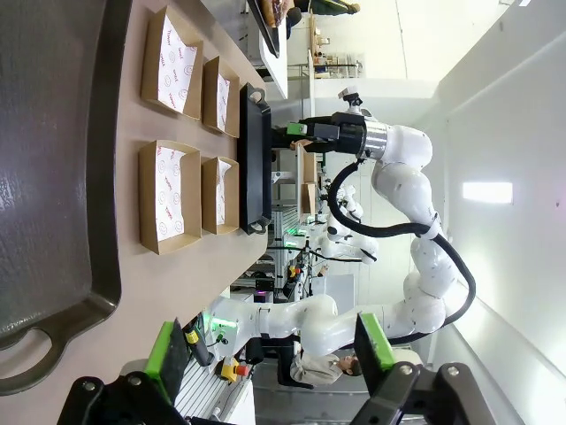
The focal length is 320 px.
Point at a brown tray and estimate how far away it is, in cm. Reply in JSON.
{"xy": [64, 50], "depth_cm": 23.3}
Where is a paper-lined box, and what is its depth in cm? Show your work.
Location: (170, 164)
Endpoints: (170, 141), (170, 251)
Span in pixels = 251 - 141 = 110 px
Physical span ≈ 15.9 cm
Depth = focal length * physical span / span in pixels = 320 * 15.9 / 110 = 46.3 cm
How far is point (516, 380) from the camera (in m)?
1.886
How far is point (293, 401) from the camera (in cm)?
389.7
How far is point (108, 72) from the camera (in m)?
0.282
